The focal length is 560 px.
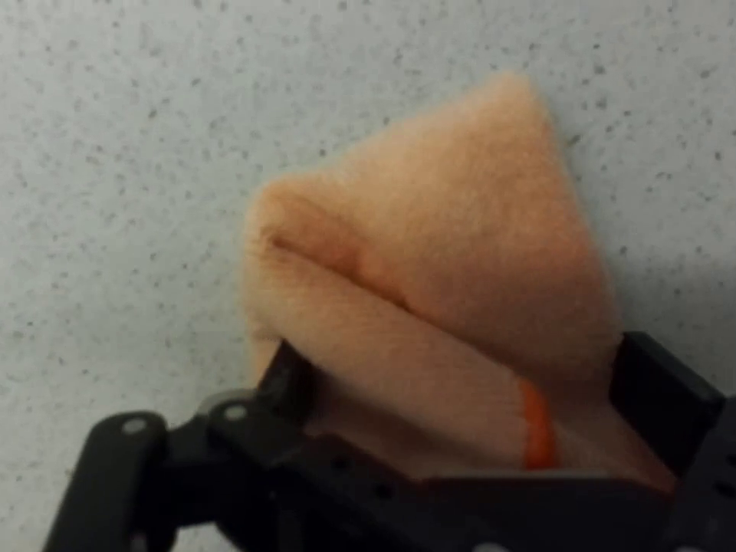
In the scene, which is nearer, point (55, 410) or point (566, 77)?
point (566, 77)

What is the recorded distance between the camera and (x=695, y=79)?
5.56 inches

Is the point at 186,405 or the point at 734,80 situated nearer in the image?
the point at 734,80

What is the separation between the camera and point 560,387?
15.9 cm

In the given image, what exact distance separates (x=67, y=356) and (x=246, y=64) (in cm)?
9.6

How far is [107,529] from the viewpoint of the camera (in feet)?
0.266

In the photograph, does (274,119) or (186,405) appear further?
(186,405)

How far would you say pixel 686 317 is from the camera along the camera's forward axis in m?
0.160

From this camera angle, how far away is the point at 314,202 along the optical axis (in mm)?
142

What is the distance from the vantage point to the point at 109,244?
5.87 inches

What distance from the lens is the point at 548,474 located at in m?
0.100

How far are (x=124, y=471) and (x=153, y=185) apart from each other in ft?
0.257

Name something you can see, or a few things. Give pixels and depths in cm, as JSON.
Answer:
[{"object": "bright orange strip", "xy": [539, 428], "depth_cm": 14.6}]

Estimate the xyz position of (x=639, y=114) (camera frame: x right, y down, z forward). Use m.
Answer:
(0.067, -0.040, 0.143)

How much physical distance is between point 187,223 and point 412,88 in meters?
0.068

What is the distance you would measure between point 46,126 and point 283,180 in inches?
2.42

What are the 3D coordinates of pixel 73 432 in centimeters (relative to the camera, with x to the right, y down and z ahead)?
(-8.9, 4.7, 16.6)

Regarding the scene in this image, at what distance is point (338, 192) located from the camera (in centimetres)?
14.2
